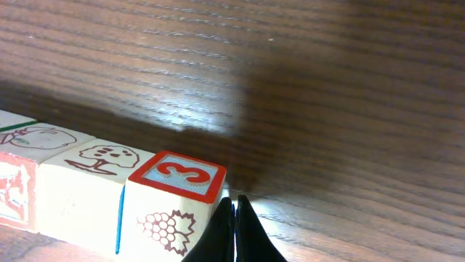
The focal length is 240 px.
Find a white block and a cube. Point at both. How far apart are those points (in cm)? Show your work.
White block: pixel (88, 172), depth ≈ 7.8 cm
Cube: pixel (175, 185), depth ≈ 7.8 cm
Difference across the image ≈ 3.0 cm
Depth difference = 7.8 − 7.8 = 0.0 cm
Straight-line distance = √(difference across the image² + depth difference²) = √(3.0² + 0.0²) = 3.0 cm
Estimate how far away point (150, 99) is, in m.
0.10
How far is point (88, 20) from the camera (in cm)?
9.3
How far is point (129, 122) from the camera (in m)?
0.10
